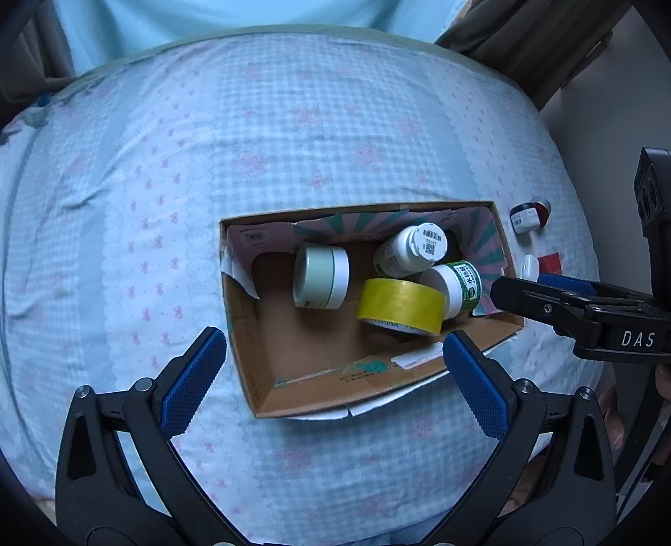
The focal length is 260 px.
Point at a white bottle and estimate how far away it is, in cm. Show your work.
Position in the image: (409, 252)
Edge pixels: (397, 233), (424, 270)
Size in the image = sqrt((424 - 397)^2 + (270 - 233)^2) = 46 px
True size ≈ 4.5 cm
Distance from the camera = focal length * true size / size in the image = 260 * 4.5 / 46 = 25.4 cm
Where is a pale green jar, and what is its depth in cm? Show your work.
Position in the image: (321, 277)
Edge pixels: (318, 309), (324, 245)
Size in the image = sqrt((324 - 318)^2 + (309 - 245)^2) = 64 px
True size ≈ 6.2 cm
Distance from the camera = focal length * true size / size in the image = 260 * 6.2 / 64 = 25.2 cm
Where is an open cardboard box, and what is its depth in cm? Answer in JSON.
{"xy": [248, 336], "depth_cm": 21.8}
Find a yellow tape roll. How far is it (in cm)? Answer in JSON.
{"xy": [401, 305], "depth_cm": 23.2}
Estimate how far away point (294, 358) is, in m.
0.272
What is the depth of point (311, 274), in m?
0.233
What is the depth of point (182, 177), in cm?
29.0
